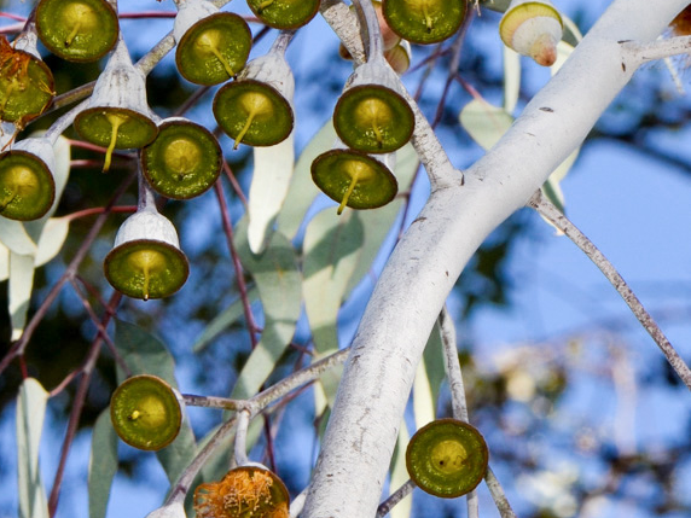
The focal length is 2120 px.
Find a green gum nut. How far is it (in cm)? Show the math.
Position in the image: (117, 110)
Endpoints: (104, 172), (125, 45)
Size in pixels = √((125 − 104)² + (172 − 45)²) = 129 px
Physical size ≈ 2.5 cm
Depth = focal length × physical size / size in pixels = 2120 × 2.5 / 129 = 41.1 cm
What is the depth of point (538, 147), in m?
0.420
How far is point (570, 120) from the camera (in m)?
0.427
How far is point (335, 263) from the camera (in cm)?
59.6
